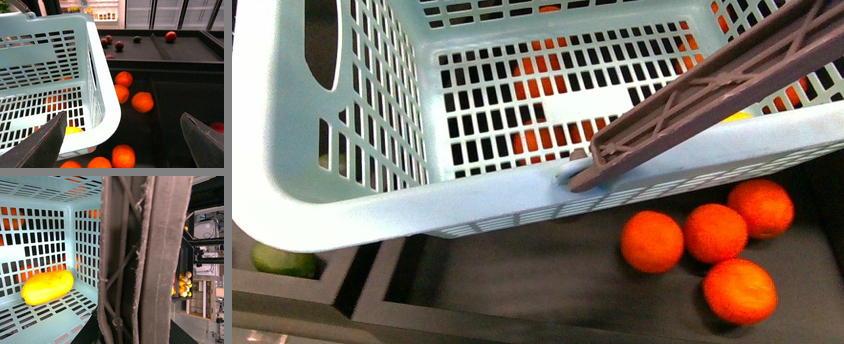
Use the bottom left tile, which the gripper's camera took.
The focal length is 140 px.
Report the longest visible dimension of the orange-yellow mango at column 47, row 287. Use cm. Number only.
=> 10.1
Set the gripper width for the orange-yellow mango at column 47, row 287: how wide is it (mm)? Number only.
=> 58
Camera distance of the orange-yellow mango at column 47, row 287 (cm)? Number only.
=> 25.7
